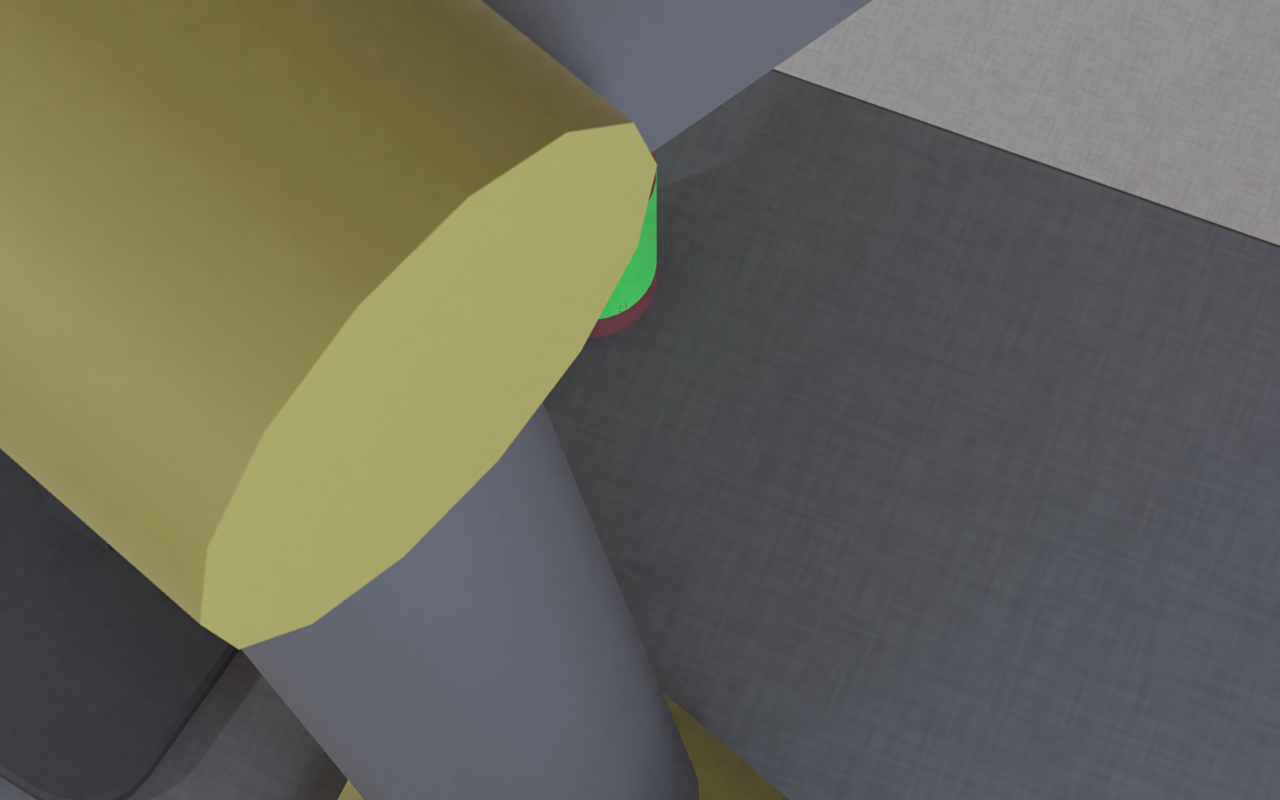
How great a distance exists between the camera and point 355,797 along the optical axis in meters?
1.181

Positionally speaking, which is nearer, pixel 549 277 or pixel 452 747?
pixel 549 277

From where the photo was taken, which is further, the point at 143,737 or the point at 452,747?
the point at 143,737

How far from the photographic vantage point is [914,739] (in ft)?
4.352

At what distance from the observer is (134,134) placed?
600 mm

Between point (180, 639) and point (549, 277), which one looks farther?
point (180, 639)

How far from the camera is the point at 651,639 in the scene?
1.341 meters

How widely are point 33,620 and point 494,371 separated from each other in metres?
0.704

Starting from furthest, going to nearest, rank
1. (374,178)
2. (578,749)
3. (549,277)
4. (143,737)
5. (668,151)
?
1. (668,151)
2. (143,737)
3. (578,749)
4. (549,277)
5. (374,178)

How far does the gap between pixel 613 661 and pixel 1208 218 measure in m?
1.448

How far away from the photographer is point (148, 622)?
1.333 m

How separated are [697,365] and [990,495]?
4.35 inches

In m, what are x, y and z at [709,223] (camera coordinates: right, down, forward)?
(0.024, -0.062, 1.402)

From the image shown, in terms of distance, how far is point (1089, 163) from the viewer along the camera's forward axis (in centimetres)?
235.2

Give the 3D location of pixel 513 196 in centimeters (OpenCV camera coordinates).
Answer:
(-1.9, -3.1, 60.9)

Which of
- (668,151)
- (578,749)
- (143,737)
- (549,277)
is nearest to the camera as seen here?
(549,277)

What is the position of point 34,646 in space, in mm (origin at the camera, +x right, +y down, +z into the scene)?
(-201, 82, 1330)

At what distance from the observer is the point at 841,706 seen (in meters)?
1.331

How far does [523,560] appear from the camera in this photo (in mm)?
809

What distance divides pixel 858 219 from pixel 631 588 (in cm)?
15.9

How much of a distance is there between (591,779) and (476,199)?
400 mm

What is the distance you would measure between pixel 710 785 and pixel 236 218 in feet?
1.968

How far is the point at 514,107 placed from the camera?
61.0 cm
